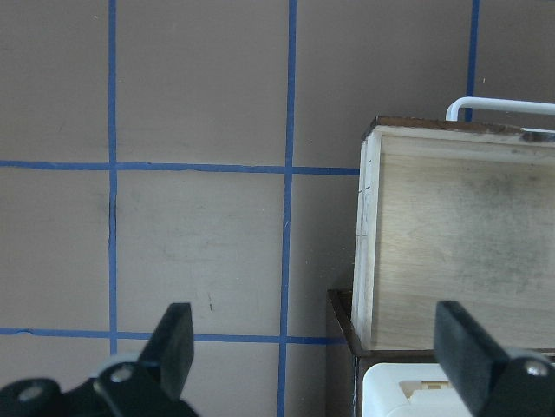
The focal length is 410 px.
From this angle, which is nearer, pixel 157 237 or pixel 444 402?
pixel 444 402

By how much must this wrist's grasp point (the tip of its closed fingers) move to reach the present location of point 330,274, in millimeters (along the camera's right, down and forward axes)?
(52, 55, 401)

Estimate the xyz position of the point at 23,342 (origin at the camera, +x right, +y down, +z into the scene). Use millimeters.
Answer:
(-365, 190, 566)

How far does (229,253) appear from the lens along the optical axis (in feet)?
1.83

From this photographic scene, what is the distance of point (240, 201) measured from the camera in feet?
1.81

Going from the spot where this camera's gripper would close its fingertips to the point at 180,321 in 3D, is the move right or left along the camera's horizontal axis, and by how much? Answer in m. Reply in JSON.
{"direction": "left", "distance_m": 0.045}

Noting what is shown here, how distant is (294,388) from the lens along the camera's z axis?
22.48 inches

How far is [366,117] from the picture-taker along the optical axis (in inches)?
21.44

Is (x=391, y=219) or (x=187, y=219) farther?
(x=187, y=219)

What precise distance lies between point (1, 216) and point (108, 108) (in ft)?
0.69

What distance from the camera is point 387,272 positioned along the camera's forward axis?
437 mm

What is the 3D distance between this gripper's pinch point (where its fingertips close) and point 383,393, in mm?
193

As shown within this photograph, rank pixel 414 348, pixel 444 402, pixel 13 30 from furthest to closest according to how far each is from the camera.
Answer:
pixel 13 30 → pixel 414 348 → pixel 444 402

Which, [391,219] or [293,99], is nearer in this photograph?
[391,219]

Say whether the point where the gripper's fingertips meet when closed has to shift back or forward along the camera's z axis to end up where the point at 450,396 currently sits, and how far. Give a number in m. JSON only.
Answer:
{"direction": "forward", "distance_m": 0.144}

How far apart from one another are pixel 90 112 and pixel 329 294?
404 millimetres

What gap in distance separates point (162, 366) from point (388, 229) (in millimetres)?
362

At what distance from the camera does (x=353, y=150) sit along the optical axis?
54.8 cm

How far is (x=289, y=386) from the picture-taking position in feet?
1.87

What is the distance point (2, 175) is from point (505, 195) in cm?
63.5

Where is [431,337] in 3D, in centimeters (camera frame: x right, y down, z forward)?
(15.7, 13.9, 43.3)

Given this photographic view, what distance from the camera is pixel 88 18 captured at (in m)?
0.53

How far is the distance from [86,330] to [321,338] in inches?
12.92

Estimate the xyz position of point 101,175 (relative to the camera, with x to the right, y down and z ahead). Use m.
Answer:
(-0.248, -0.044, 0.549)

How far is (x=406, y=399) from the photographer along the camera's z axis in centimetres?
29.9

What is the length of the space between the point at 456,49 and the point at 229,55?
0.30 m

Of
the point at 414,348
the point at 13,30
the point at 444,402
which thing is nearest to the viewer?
the point at 444,402
